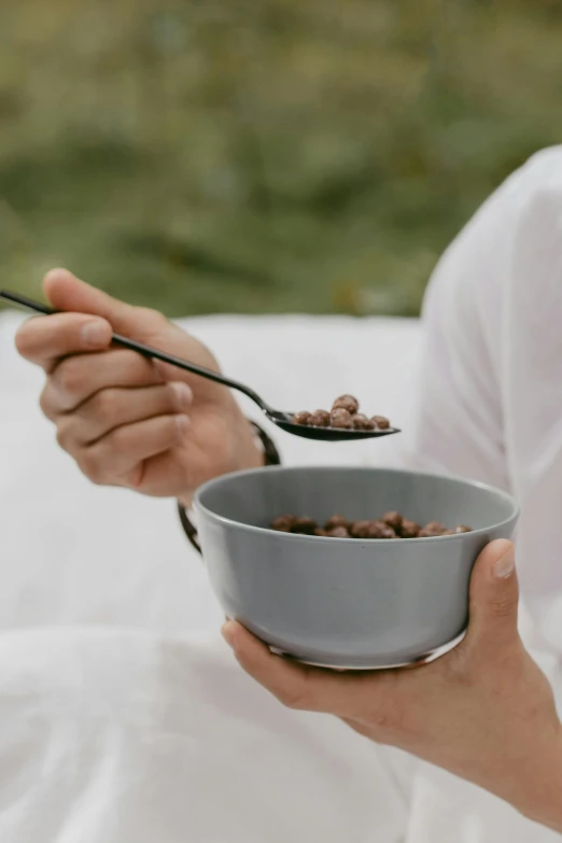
the bowl base distance from viewpoint - 62.3 cm.
larger camera distance the surface at x=489, y=559 or the surface at x=205, y=407 - The surface at x=205, y=407.
deeper of the spoon bowl @ x=324, y=431 and the surface at x=515, y=405 - The surface at x=515, y=405.
measured depth of the grey ceramic bowl @ x=347, y=571 - 59.1 cm.
